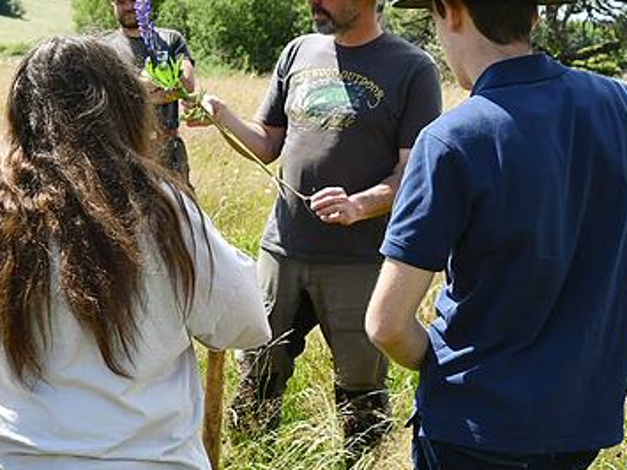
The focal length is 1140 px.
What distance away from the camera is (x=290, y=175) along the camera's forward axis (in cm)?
443

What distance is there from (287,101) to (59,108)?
2347mm

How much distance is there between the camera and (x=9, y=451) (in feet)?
7.11

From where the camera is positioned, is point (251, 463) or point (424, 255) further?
point (251, 463)

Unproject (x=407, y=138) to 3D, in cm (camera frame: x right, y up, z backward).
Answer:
(34, 35, -427)

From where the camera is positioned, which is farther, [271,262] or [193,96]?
[271,262]

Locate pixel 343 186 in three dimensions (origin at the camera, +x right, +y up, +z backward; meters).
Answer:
(0.11, 0.18, -4.29)

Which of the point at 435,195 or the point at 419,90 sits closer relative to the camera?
the point at 435,195

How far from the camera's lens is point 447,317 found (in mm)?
2531

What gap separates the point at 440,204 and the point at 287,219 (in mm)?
2106

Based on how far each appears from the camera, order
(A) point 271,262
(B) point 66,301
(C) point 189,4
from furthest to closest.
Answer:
(C) point 189,4 → (A) point 271,262 → (B) point 66,301

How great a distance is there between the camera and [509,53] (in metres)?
2.53

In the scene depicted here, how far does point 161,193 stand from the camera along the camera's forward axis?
2177mm

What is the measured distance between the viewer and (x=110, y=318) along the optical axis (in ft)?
6.86

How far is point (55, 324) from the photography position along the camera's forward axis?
2113mm

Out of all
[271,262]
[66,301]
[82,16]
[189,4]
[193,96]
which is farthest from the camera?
[82,16]

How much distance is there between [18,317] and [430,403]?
0.97m

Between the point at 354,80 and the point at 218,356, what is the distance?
76.7 inches

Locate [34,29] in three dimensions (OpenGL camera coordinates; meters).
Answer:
(-17.51, 12.96, -70.59)

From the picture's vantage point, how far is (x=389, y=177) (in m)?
4.26

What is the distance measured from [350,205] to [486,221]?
1490 mm

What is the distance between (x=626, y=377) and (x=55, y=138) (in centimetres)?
134

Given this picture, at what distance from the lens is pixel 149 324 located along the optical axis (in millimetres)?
2163
